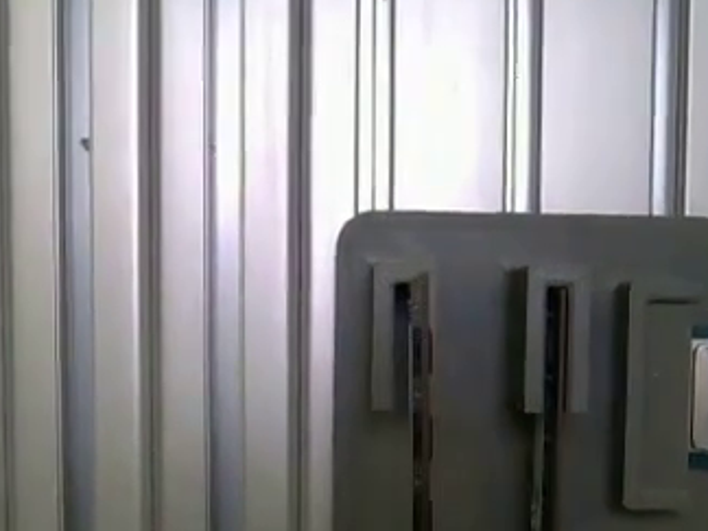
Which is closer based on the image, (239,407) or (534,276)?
(534,276)

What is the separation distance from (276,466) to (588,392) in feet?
0.276

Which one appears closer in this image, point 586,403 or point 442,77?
point 586,403

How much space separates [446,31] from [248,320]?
0.092 metres

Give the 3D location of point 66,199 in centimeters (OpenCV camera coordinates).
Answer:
(-7.6, -1.7, 23.2)

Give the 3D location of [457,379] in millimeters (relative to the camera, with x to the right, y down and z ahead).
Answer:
(27, 29, 220)

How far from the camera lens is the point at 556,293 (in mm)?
205

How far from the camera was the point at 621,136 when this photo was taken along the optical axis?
0.766 feet

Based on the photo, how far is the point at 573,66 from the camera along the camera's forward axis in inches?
9.24

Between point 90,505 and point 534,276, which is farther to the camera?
point 90,505

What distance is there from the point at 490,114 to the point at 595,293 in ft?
0.180

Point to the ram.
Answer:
[420, 470]

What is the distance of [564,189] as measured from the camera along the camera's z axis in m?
0.232

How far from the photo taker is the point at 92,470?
226 millimetres

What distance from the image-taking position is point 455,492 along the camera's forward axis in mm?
218

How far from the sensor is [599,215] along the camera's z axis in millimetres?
226

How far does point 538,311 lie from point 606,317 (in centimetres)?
2.6

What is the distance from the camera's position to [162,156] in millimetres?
232
